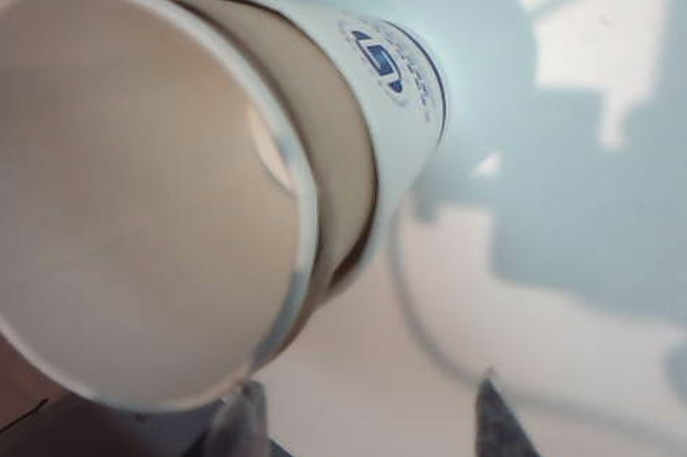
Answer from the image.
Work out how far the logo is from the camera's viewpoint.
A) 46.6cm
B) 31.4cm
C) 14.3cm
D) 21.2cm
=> C) 14.3cm
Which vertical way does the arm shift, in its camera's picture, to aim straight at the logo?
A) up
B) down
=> A) up
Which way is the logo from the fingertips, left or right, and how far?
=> left: 0.6cm
